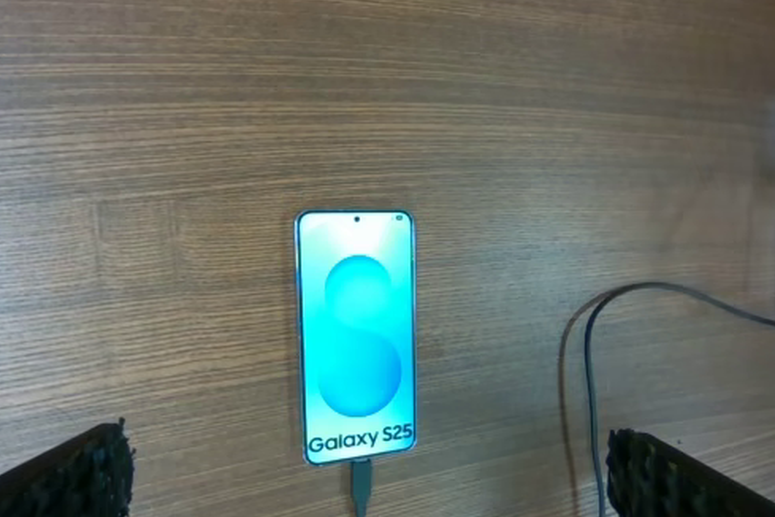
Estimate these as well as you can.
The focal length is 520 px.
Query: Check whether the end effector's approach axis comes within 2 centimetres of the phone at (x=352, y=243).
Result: No
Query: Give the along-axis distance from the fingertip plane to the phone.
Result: 20.2 centimetres
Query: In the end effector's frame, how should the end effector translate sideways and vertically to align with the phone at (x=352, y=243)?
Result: Left 1.5 centimetres, down 4.2 centimetres
